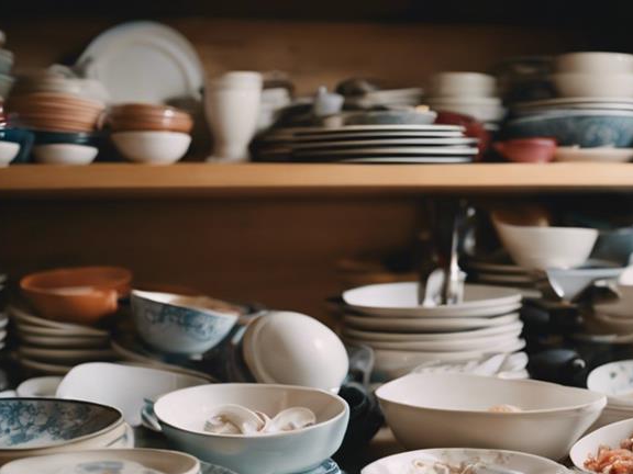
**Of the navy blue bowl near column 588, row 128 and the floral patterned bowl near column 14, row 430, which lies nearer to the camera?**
the floral patterned bowl

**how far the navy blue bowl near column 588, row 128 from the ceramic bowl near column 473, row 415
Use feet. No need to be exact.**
2 feet

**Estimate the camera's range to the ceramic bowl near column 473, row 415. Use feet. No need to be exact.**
4 feet

